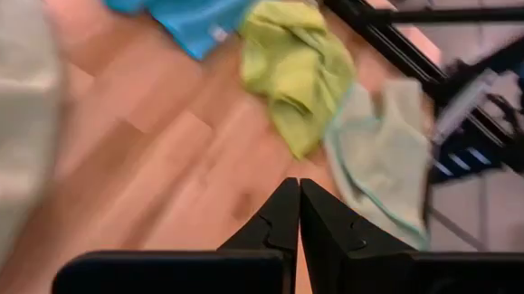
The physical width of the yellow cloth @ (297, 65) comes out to 7.3 in.
